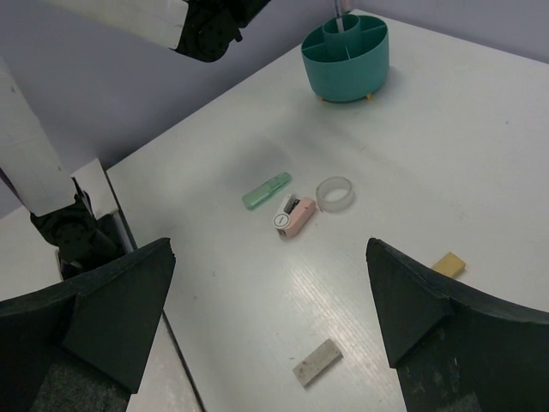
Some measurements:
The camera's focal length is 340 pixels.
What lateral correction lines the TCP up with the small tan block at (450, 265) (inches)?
Right by 7.7in.

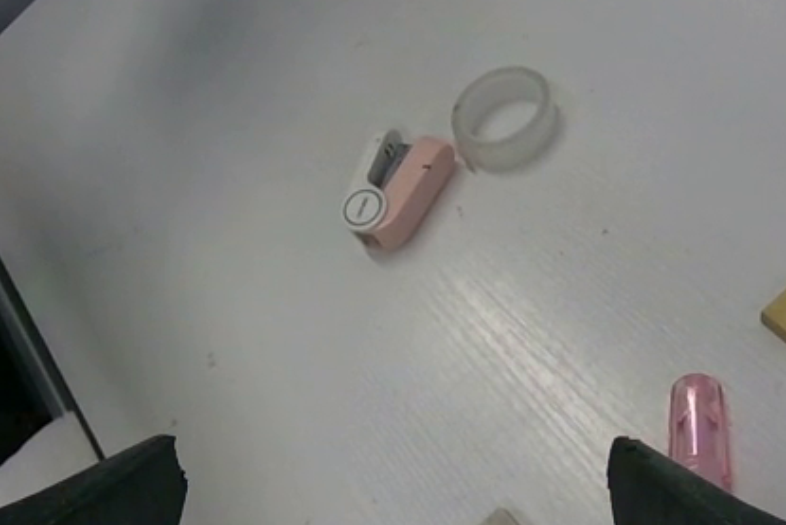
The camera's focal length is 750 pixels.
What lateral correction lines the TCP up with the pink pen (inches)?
Right by 4.8in.

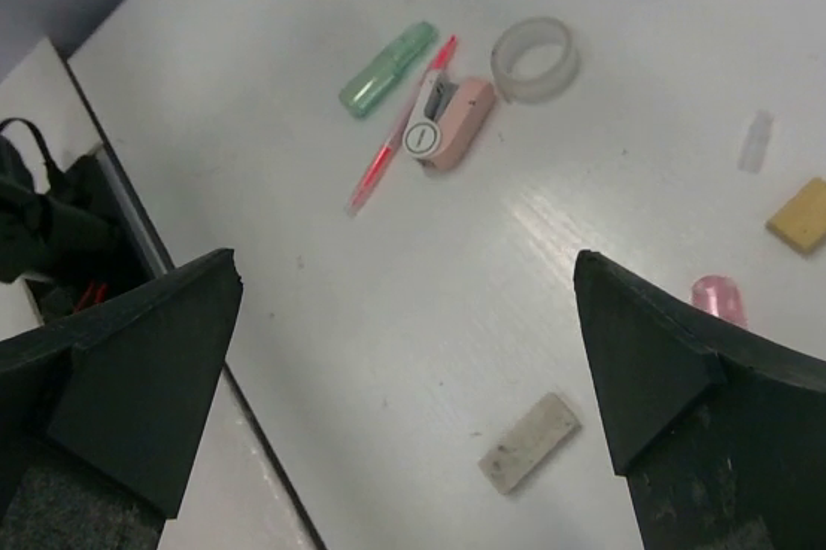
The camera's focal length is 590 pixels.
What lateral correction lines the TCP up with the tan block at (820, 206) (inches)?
Right by 7.7in.

